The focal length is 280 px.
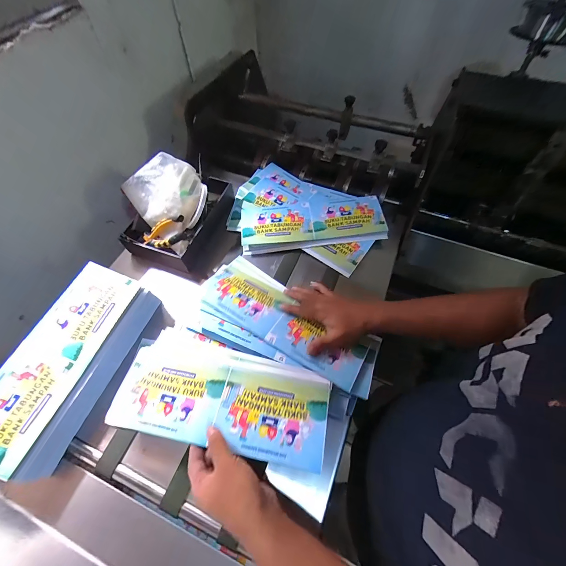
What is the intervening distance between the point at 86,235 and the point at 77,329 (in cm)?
38.7

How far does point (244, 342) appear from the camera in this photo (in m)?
0.464

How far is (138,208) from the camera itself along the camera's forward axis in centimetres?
57.5

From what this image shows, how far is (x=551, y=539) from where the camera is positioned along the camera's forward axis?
0.547ft

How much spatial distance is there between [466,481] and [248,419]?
10.19 inches

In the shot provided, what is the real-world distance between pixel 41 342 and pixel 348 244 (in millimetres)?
561

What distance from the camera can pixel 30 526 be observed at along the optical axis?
15.24 inches

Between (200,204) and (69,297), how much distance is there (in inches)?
11.31

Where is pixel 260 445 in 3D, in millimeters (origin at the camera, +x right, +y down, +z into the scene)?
(-30, 214, 370)

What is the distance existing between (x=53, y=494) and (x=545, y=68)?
3.894 feet

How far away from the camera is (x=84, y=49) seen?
54.9 cm

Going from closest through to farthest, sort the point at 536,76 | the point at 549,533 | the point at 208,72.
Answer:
the point at 549,533, the point at 536,76, the point at 208,72

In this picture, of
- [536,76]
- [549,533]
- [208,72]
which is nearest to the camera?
[549,533]

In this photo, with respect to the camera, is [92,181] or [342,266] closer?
[342,266]

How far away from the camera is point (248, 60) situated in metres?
0.779

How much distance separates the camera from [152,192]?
1.836 ft

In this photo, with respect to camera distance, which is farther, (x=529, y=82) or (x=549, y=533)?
(x=529, y=82)

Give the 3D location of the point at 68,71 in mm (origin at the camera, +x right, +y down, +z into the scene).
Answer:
(-421, -415, 551)

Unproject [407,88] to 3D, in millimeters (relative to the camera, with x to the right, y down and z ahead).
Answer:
(402, -628, 902)

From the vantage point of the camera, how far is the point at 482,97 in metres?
0.595

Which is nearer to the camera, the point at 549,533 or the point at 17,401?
the point at 549,533

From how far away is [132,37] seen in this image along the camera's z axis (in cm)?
82.7

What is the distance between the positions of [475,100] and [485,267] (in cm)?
39.6
